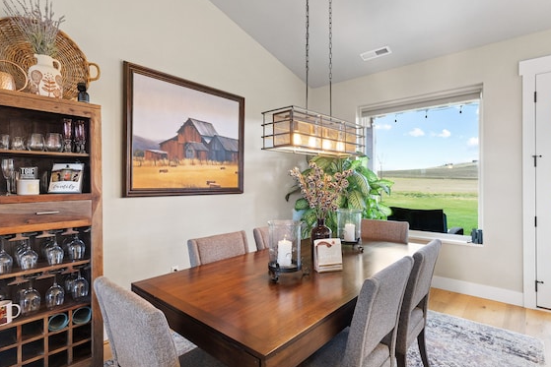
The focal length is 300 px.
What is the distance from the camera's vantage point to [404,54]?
3402 millimetres

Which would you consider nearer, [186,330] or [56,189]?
[186,330]

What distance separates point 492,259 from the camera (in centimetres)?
316

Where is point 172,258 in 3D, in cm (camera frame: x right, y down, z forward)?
(-96, 70, 284)

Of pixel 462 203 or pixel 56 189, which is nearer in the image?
pixel 56 189

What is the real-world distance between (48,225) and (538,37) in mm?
4376

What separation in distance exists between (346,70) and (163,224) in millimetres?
2930

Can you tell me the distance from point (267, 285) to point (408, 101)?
126 inches

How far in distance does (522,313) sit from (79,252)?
3846 mm

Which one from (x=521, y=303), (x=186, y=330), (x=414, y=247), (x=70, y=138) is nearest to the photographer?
(x=186, y=330)

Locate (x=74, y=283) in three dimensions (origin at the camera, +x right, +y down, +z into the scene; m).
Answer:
(-1.35, 0.67, 2.05)

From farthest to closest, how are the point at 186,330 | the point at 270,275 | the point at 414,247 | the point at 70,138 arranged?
the point at 414,247
the point at 70,138
the point at 270,275
the point at 186,330

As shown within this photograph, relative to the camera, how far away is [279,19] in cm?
316

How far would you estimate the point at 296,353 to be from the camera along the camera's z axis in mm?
1072

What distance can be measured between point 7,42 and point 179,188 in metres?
1.57

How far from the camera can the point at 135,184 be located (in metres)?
2.54

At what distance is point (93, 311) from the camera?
2004 mm

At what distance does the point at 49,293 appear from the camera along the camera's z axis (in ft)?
6.35

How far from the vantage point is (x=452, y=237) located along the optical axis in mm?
3571

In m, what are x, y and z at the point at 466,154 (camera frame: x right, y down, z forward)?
(2.24, -0.34, 3.48)

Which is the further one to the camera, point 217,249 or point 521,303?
point 521,303

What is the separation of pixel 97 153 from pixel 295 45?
2.57m

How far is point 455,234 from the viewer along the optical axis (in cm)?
357
